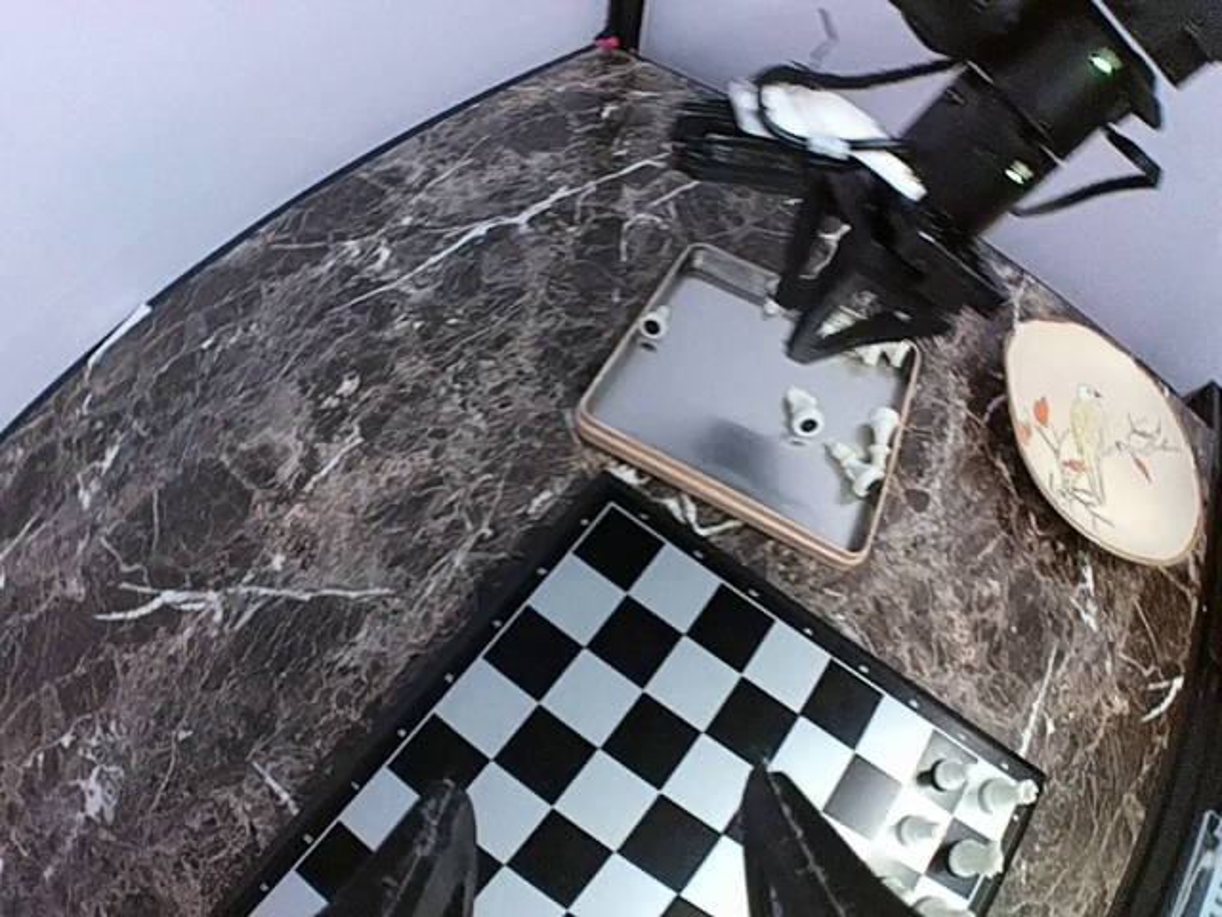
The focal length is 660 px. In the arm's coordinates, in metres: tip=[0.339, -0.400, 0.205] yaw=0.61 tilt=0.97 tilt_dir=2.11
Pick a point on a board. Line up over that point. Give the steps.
Board: pixel (604, 711)
Where the gripper would land: (565, 818)
Gap right in the picture ≈ 0.016 m
Gap up in the picture ≈ 0.045 m
Picture right, in the arm's axes = (cos(yaw), sin(yaw)) = (cos(0.61), sin(0.61)) = (0.820, 0.573)
Picture up, in the arm's axes = (-sin(yaw), cos(yaw)) = (-0.573, 0.820)
Move = gap right × picture right + gap up × picture up = 0.016 × (0.820, 0.573) + 0.045 × (-0.573, 0.820) = (-0.013, 0.046) m
Target = tip + move = (0.339, -0.400) + (-0.013, 0.046) = (0.326, -0.354) m
Distance to move = √((-0.013)² + 0.046²) = 0.048 m
Already lined up (within 0.02 m)? 0.048 ≥ 0.02, so no
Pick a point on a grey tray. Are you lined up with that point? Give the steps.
Grey tray: pixel (690, 402)
Where the gripper would land: (565, 818)
Gap right in the picture ≈ 0.068 m
Gap up in the picture ≈ 0.216 m
Picture right, in the arm's axes = (cos(yaw), sin(yaw)) = (cos(0.61), sin(0.61)) = (0.820, 0.573)
Picture up, in the arm's axes = (-sin(yaw), cos(yaw)) = (-0.573, 0.820)
Move = gap right × picture right + gap up × picture up = 0.068 × (0.820, 0.573) + 0.216 × (-0.573, 0.820) = (-0.068, 0.216) m
Target = tip + move = (0.339, -0.400) + (-0.068, 0.216) = (0.271, -0.184) m
Distance to move = √((-0.068)² + 0.216²) = 0.226 m
Lined up (within 0.02 m)? 0.226 ≥ 0.02, so no
